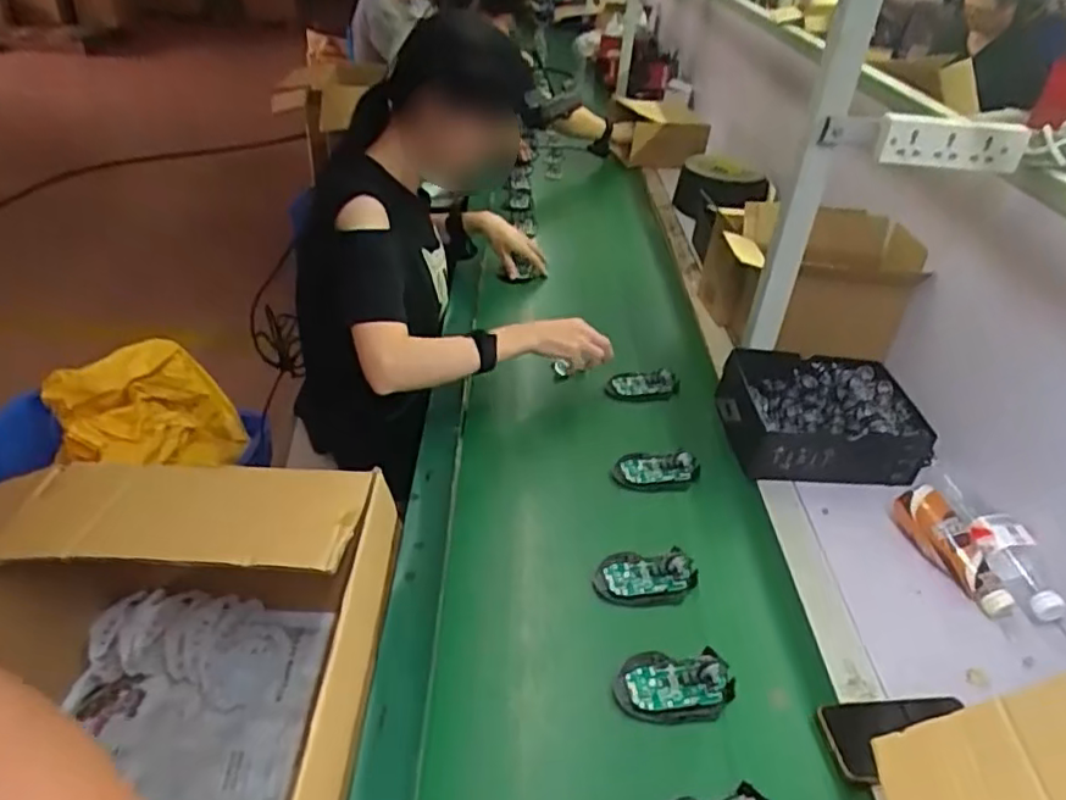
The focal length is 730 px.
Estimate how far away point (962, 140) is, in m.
0.84
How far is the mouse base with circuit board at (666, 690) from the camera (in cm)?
71.0
